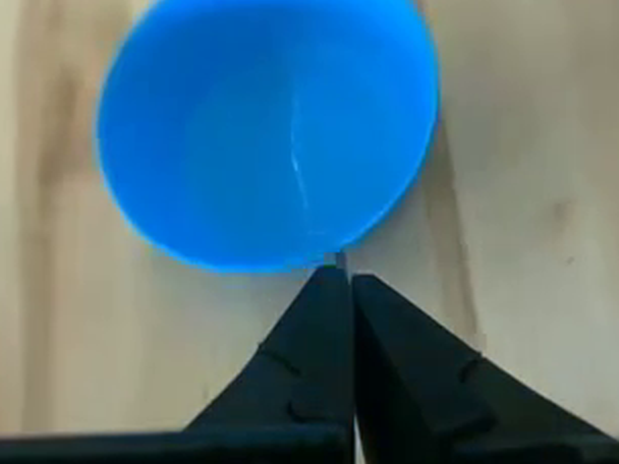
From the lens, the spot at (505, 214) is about 23.9 cm away.
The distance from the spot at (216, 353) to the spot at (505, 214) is 11.8 cm.
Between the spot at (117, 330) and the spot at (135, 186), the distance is 6.1 cm.
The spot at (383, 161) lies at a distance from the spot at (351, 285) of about 15.7 cm.
